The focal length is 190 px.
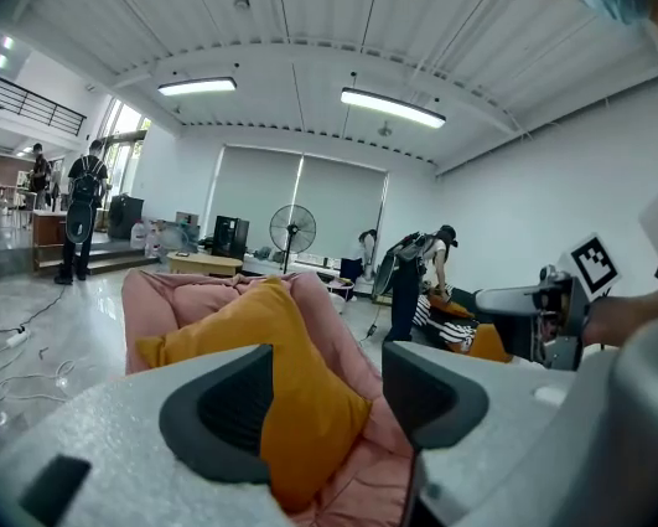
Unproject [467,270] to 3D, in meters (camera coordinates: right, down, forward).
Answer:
(2.071, 0.132, 2.416)

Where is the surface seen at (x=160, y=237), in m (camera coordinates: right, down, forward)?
(-3.104, -0.441, 2.742)

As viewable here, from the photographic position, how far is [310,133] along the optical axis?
3167 mm

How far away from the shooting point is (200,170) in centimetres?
322.1

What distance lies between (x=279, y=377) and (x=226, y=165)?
431.5 cm

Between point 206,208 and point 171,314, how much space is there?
12.820ft

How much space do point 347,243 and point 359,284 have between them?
0.855 m

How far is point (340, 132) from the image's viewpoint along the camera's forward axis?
2.935 m

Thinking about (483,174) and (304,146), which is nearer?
(483,174)

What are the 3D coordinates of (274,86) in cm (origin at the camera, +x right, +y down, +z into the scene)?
(-75.9, -241.6, 188.8)

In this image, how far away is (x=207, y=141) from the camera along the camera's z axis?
122.56 inches

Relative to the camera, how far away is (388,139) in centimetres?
285.2

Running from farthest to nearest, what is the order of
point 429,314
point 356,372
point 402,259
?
1. point 429,314
2. point 402,259
3. point 356,372

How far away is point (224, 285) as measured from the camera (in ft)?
1.690

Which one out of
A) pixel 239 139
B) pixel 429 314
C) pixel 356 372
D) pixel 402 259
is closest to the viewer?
pixel 356 372

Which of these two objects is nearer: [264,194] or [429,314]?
[429,314]

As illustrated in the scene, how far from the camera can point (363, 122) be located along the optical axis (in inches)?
98.19

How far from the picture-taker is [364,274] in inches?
137.79

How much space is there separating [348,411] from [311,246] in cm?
340.7

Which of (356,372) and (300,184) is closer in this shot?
(356,372)

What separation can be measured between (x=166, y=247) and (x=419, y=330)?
427.0 centimetres

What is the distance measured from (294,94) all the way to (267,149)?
57.16 inches

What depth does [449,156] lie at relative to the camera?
2797 mm
